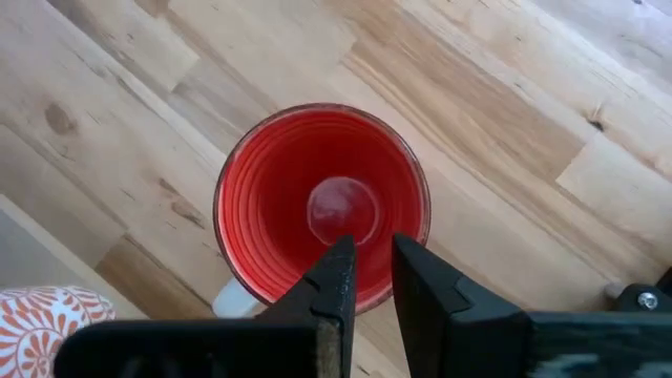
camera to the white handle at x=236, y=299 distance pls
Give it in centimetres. ~15.4 cm
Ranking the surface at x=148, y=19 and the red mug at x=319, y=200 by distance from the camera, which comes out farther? The surface at x=148, y=19
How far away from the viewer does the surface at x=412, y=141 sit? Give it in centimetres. ~23.9 cm
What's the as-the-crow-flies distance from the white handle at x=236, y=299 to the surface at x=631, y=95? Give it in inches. ~10.9 in
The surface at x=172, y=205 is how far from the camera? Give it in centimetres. ~25.3 cm
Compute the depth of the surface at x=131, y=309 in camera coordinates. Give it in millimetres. ~249 mm
